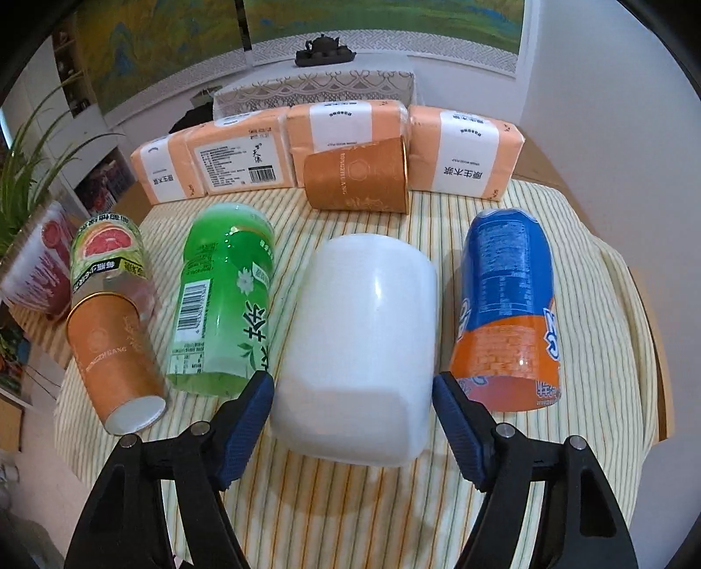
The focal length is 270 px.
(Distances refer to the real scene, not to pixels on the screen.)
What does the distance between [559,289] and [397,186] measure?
6.54 inches

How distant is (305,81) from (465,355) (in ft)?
3.07

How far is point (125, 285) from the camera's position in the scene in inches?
5.80

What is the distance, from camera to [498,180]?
0.22 metres

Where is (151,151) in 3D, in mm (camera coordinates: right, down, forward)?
(-239, -181, 217)

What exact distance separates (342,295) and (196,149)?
0.25 metres

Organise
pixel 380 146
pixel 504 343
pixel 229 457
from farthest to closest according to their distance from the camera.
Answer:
1. pixel 380 146
2. pixel 504 343
3. pixel 229 457

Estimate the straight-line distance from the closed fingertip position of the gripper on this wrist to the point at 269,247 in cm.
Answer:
10.1

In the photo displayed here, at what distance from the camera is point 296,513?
0.390ft

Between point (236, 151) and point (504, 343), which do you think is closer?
point (504, 343)

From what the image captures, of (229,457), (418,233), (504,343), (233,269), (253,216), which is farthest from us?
(418,233)

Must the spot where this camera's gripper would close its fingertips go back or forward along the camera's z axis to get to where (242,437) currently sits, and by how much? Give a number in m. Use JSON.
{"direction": "back", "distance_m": 0.053}

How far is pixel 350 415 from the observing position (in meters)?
0.09

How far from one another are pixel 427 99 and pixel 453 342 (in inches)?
62.00

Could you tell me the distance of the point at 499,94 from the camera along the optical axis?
39.66 inches

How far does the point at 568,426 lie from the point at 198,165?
414 mm

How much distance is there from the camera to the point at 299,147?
0.23 m

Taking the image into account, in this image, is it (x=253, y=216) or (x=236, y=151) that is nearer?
(x=253, y=216)

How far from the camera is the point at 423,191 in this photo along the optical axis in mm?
254

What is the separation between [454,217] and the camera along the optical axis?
0.767ft

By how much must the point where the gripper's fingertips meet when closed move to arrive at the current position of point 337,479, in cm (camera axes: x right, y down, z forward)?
(-0.9, 6.4, 0.1)

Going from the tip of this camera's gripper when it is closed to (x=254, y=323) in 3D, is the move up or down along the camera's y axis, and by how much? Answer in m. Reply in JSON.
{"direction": "up", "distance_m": 0.025}

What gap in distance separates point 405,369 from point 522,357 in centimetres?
5.3

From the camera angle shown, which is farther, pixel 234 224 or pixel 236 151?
pixel 236 151

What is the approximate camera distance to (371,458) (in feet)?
0.30

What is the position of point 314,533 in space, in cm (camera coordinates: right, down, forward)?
(-2.1, 13.2, 11.2)

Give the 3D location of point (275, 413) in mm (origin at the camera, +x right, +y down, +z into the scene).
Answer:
(-31, 46, 102)
